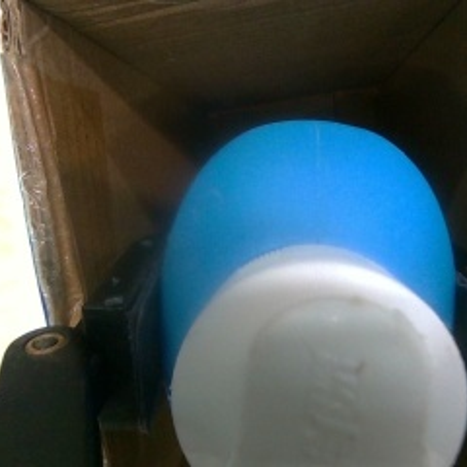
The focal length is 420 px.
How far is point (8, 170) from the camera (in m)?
0.263
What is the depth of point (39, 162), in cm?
7.5
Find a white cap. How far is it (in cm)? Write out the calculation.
Pixel: (320, 380)
Edges: (179, 356), (458, 356)
Size in pixels = 458 - 179 = 279 px
Physical size: about 3.8 cm
Depth = focal length * physical size / size in pixels = 420 * 3.8 / 279 = 5.7 cm
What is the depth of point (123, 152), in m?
0.111
